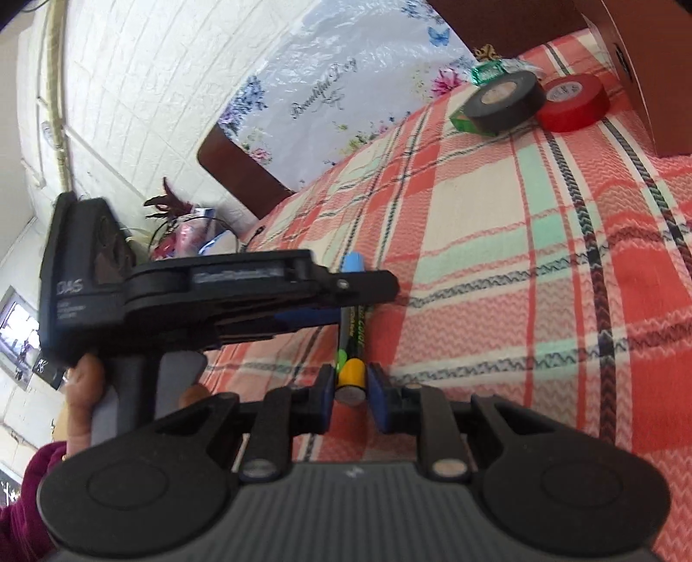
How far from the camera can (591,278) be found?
109 mm

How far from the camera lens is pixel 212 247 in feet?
2.14

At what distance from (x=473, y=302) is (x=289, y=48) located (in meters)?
0.49

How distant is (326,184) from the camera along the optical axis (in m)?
0.50

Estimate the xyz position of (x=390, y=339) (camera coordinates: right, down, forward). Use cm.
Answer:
(2.1, 2.6, 17.8)

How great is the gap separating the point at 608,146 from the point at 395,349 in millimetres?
180

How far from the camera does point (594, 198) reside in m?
0.13

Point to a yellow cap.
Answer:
(350, 375)

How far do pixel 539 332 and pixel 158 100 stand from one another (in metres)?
0.84

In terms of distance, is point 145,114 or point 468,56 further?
point 145,114

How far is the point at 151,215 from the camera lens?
0.93m

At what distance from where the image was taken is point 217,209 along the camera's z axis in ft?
2.64

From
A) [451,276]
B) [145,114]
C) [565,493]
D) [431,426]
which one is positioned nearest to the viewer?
[565,493]

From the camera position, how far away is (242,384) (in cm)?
27.6

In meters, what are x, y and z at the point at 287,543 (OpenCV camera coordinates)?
(-0.010, 0.037, 0.037)

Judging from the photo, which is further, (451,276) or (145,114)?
(145,114)

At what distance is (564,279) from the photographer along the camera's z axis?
0.12 meters

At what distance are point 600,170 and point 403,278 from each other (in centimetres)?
14.3
